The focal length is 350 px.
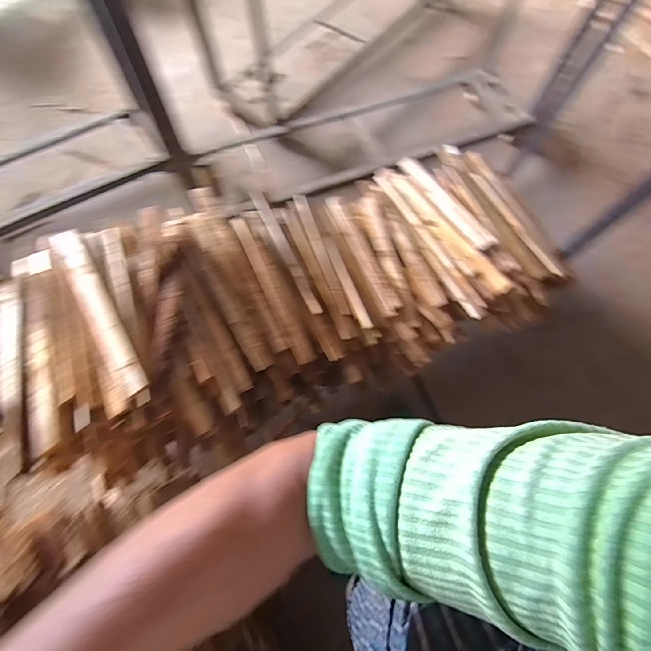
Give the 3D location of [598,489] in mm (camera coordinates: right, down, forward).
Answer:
(100, 60, 129)

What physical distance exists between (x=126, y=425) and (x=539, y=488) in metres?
0.804

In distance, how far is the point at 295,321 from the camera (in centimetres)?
100.5

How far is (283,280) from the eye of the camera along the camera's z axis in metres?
1.064

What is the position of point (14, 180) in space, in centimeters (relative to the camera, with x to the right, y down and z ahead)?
(-153.4, -71.6, 172.9)

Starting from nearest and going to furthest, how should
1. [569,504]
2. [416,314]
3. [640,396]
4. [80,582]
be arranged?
[569,504], [80,582], [416,314], [640,396]

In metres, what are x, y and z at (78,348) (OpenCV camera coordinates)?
(-0.562, 0.053, 0.797)

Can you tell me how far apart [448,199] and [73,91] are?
2.175 m

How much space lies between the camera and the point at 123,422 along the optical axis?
0.742m

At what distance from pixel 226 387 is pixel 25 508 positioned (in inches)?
37.43

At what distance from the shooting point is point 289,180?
6.020ft

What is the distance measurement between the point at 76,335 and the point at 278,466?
817 mm

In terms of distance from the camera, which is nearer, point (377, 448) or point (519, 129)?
point (377, 448)

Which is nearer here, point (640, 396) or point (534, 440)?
point (534, 440)

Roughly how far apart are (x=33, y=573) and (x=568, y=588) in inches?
21.21

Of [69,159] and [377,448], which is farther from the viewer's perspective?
[69,159]

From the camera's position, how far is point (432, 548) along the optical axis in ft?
0.512

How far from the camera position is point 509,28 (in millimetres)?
1960

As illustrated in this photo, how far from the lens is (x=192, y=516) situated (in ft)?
0.577

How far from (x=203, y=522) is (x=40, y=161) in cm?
234.4

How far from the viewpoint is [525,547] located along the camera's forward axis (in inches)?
5.33

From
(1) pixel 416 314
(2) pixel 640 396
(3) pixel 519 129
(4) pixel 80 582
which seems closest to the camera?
(4) pixel 80 582

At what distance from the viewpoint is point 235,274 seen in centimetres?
101.4
